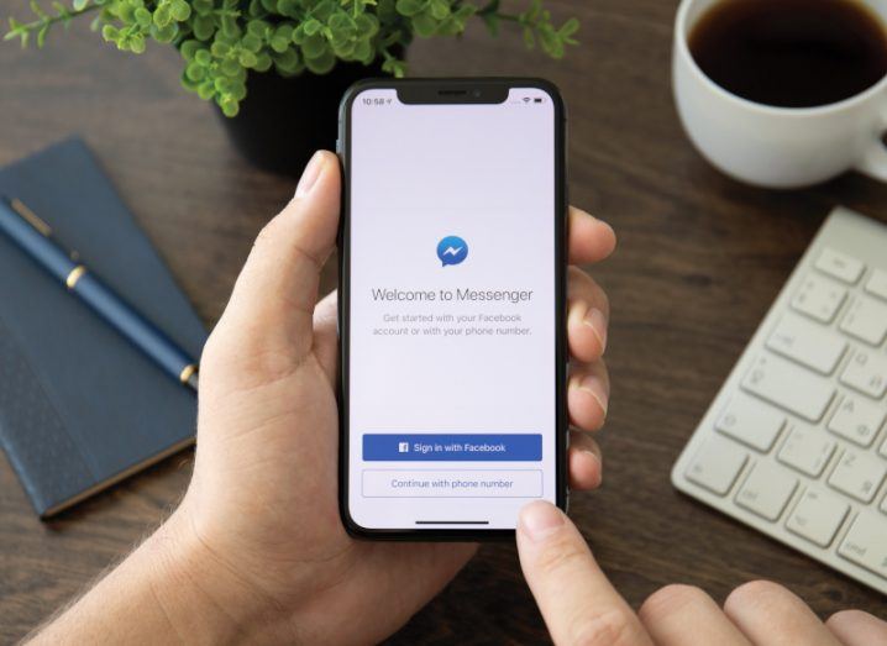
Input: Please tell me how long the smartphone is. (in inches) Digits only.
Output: 5.5
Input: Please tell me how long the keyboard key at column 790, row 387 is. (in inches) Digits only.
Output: 1.1
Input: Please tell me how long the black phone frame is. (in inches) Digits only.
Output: 5.6
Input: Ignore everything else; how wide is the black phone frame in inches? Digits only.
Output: 2.8
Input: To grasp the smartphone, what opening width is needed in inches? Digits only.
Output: 2.7
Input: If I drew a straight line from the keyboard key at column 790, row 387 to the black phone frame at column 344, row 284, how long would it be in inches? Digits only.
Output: 5.9
